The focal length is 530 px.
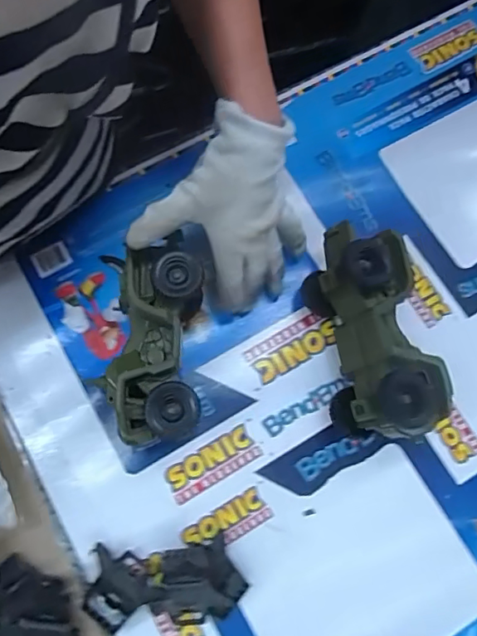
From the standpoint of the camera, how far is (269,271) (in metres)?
0.48

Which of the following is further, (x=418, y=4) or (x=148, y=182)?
(x=418, y=4)

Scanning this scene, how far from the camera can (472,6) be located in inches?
24.69

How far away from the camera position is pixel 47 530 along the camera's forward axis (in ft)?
1.50

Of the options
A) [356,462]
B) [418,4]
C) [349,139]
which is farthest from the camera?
[418,4]

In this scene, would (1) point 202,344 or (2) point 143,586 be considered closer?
(2) point 143,586

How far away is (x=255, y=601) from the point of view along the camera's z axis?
458mm

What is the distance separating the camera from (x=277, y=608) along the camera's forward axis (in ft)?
1.51

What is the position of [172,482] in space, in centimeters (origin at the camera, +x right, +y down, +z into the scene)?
(-6.1, 14.6, 47.5)

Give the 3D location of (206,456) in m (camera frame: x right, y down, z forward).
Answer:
(-0.030, 0.125, 0.484)

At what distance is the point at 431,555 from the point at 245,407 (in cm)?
20.2

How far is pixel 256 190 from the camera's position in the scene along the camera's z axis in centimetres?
41.9

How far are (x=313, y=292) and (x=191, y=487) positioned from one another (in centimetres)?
21.0

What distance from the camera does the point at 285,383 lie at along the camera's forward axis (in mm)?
506

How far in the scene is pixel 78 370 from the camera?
492 millimetres

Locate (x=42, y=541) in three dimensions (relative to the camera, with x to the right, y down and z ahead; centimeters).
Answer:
(-17.0, 19.3, 45.3)

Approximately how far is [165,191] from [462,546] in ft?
1.42

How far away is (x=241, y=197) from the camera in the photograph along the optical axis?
16.15 inches

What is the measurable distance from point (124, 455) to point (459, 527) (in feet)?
0.99

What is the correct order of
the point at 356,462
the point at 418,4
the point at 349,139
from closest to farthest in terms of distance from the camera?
1. the point at 356,462
2. the point at 349,139
3. the point at 418,4

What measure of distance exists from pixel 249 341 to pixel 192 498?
0.501 ft

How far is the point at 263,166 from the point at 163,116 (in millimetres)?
767

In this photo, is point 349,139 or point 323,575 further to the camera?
point 349,139
